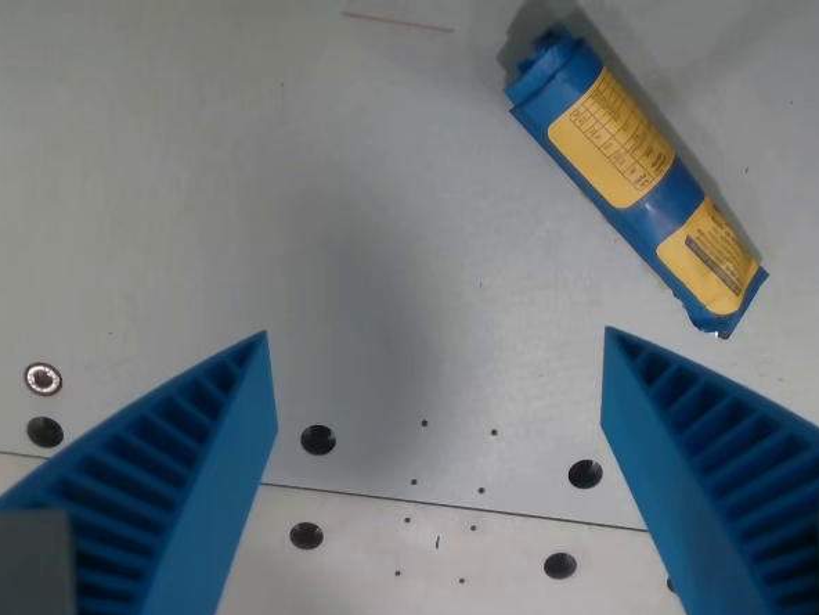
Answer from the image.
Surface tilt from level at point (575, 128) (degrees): 18 degrees
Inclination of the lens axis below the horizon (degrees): 68 degrees
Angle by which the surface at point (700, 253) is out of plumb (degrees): 85 degrees
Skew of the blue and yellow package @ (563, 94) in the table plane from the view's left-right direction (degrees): 46 degrees
